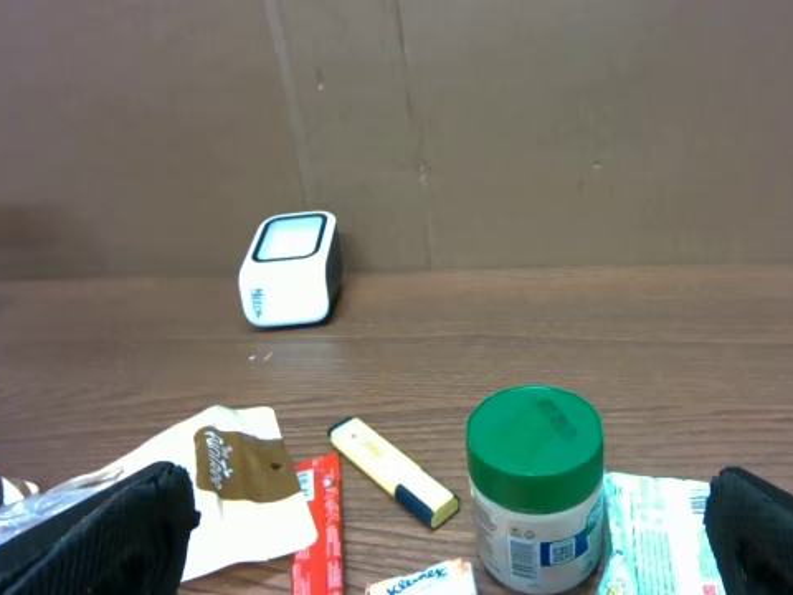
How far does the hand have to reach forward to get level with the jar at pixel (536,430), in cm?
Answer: 13.1 cm.
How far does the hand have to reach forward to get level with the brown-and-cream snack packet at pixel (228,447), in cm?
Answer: 20.7 cm.
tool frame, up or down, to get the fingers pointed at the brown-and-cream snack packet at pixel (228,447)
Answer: Down.
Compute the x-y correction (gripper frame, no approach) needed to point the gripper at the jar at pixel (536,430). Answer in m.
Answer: 0.038 m right and 0.091 m down.
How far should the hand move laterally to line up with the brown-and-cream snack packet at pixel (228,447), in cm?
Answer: 15.0 cm left.
